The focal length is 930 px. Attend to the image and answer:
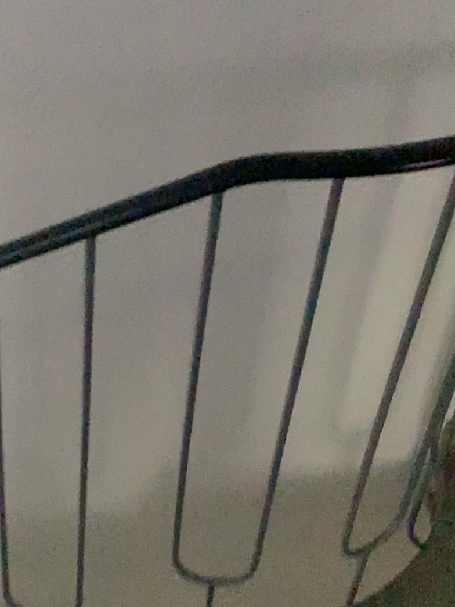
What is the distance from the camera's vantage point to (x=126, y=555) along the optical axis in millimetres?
2229

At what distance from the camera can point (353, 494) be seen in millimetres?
1602

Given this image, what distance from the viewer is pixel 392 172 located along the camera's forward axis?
1.20 m

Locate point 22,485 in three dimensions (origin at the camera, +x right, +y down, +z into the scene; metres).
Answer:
(-0.46, 0.41, 2.06)

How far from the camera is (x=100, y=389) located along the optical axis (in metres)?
1.91

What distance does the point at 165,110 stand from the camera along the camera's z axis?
1.56 meters

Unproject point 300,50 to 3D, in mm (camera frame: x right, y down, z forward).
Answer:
(117, -406, 1519)

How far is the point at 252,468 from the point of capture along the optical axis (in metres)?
2.06

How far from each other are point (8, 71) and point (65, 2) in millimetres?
149

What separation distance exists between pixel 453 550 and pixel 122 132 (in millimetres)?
1031

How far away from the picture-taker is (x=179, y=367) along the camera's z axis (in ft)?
6.19

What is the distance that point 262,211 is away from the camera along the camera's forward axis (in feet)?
5.60

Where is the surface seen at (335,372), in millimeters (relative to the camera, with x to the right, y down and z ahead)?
(220, 141, 1921)

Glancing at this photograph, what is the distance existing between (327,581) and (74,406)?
82 cm

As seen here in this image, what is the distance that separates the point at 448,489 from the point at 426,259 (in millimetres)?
876

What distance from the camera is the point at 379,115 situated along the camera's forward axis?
158 cm
